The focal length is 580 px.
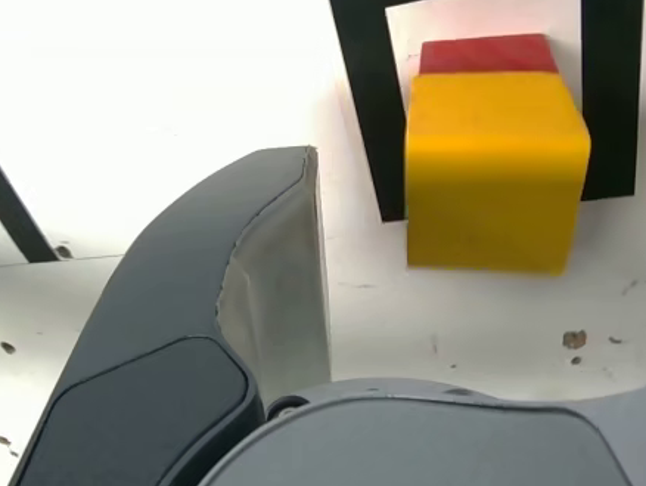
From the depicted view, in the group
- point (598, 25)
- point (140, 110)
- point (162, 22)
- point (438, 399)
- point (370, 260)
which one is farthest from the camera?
point (370, 260)

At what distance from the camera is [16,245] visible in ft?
0.961

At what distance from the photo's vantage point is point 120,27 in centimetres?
20.9

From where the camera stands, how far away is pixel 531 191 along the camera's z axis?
13.0 centimetres

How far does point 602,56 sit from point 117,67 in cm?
17.7

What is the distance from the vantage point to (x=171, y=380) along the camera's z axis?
0.233 feet

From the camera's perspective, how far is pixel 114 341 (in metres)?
0.077

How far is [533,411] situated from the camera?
0.060 m

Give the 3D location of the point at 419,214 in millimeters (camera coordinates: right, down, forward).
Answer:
(23, -7, 139)

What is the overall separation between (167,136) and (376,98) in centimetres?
8.9

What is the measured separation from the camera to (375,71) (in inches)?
8.06

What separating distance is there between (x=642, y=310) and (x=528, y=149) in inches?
6.51

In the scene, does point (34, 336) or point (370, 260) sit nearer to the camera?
point (370, 260)

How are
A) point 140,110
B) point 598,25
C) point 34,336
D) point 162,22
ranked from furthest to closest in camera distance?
point 34,336 > point 140,110 > point 162,22 > point 598,25

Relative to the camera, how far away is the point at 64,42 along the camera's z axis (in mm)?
216

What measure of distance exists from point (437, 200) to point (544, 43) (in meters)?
0.083

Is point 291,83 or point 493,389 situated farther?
point 493,389

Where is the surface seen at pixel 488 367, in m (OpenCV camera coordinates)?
(0.082, 0.061, 0.290)

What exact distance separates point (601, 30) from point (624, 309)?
127mm

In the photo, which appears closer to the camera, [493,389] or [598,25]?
[598,25]

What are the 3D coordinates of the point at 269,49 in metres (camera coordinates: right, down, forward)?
(-0.020, -0.071, 0.206)

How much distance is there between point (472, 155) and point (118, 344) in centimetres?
8.6

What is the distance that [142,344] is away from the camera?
76 millimetres
